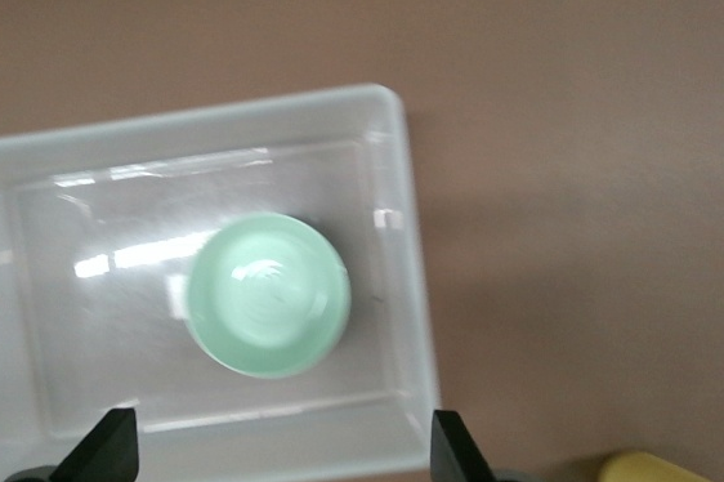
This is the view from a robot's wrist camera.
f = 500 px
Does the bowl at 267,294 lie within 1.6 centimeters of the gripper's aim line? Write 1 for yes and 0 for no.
0
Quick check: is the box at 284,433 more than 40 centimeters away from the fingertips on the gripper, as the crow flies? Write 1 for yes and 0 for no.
0
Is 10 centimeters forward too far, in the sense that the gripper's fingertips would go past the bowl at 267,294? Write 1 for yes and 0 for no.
0
